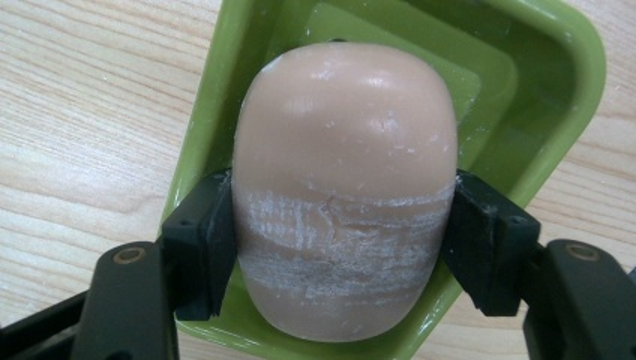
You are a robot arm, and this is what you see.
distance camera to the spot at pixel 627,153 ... 5 in
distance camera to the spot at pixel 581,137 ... 5 in
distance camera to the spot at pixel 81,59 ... 4 in
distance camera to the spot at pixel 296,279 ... 3 in
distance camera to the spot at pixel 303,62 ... 3 in
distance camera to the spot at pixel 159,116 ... 5 in
